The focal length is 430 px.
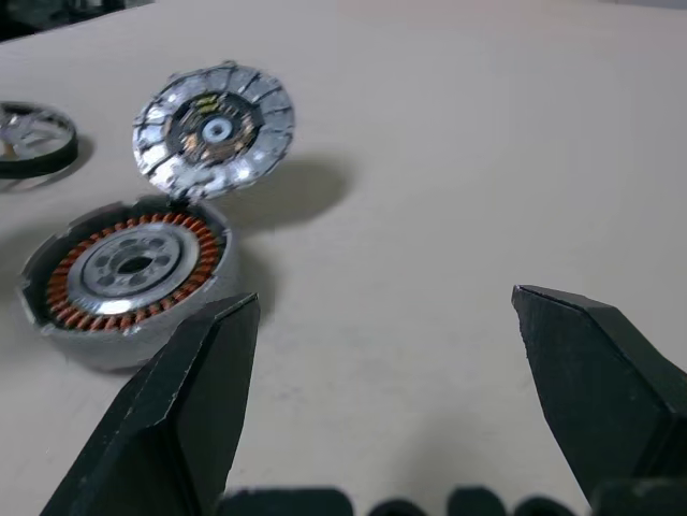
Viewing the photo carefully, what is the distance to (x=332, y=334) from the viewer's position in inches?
7.42

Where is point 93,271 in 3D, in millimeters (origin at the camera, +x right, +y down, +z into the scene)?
(-112, 6, 192)

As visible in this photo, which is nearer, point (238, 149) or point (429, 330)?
point (429, 330)

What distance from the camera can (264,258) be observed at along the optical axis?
0.227 meters

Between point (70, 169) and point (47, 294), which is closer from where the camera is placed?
point (47, 294)

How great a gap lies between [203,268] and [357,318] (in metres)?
0.074

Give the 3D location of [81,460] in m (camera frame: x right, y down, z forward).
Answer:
(-0.034, 0.026, 0.055)

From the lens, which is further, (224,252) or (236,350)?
(224,252)

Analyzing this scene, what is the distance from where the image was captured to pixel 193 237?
20.9 centimetres

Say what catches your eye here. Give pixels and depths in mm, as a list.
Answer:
- spoked rotor [32,137]: 313 mm

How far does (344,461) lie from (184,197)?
0.499ft

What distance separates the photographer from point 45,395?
0.172m

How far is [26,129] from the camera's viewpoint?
31.7cm

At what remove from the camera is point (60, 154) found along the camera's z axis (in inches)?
11.90

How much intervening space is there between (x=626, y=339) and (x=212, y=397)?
0.232 feet

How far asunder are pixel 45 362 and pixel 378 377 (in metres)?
0.145

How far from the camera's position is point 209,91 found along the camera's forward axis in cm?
25.3

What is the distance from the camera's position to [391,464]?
0.147 m
